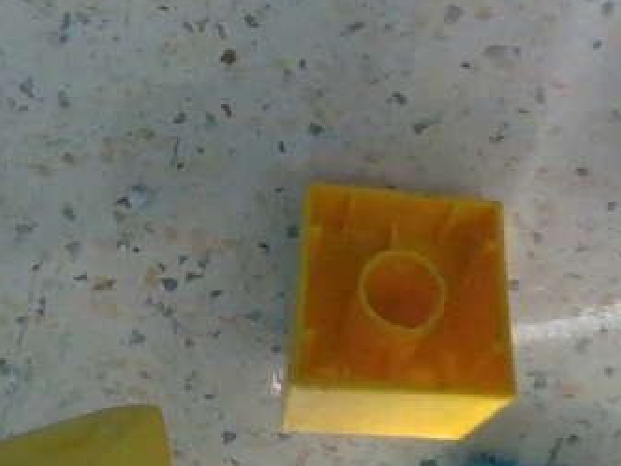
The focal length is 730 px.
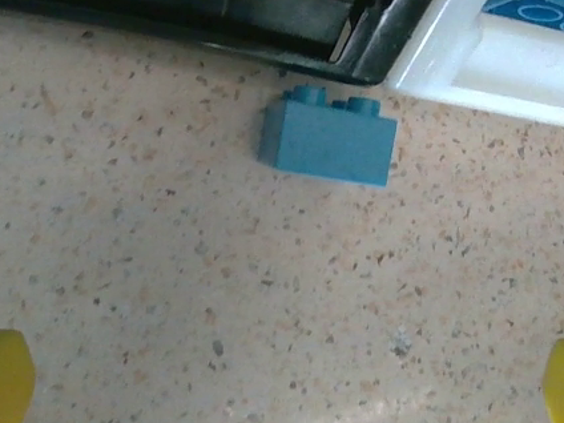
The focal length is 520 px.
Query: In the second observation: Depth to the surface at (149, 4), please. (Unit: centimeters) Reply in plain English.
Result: About 11.9 centimeters from the camera.
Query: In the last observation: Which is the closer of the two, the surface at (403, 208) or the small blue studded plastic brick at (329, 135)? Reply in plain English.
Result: The small blue studded plastic brick at (329, 135) is closer to the camera.
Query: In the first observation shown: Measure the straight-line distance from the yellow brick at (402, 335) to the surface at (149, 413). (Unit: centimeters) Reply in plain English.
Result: The distance is about 3.6 centimeters.
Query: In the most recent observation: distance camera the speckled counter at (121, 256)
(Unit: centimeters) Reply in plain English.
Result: Roughly 16.3 centimeters from the viewpoint.
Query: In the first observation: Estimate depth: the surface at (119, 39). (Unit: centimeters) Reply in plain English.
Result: About 11.2 centimeters.
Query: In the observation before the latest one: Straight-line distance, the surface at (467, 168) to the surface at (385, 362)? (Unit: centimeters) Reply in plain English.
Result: Somewhere around 3.5 centimeters.
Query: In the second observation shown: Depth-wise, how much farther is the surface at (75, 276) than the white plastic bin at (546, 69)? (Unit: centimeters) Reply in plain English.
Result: About 2.6 centimeters.
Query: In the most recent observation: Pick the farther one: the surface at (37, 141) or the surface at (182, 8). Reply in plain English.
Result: The surface at (37, 141) is the more distant one.
